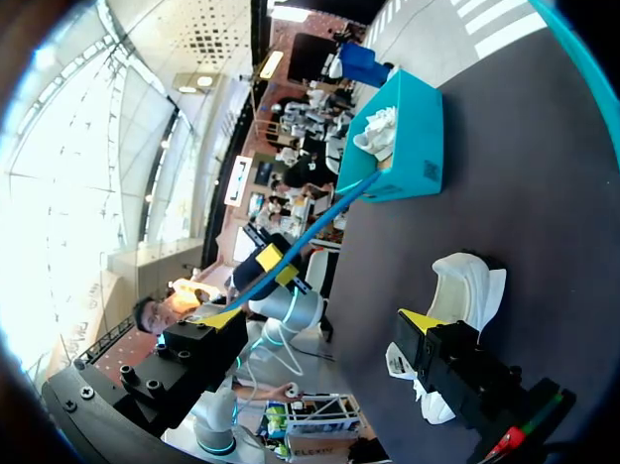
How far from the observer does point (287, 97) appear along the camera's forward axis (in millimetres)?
5875

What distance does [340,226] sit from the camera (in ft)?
8.57

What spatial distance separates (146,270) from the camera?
14.598ft

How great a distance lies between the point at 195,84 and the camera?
4397 mm

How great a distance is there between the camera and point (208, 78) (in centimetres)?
459.4

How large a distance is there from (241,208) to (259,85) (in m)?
4.60

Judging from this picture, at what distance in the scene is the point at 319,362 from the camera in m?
0.83

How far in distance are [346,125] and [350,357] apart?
4.21 metres

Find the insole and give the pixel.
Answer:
[304, 237]

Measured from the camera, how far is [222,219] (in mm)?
7158

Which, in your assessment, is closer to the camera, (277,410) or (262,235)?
(262,235)

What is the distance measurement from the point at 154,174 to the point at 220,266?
392.5 cm

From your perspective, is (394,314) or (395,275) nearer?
(394,314)

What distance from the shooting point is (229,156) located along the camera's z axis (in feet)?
22.54

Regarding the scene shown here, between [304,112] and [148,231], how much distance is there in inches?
203.04

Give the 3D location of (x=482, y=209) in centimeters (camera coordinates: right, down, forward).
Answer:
(30.1, -4.2, 27.3)

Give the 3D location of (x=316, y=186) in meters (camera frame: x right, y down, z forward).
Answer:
(0.069, -0.466, 2.122)

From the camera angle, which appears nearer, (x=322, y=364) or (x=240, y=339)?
(x=240, y=339)
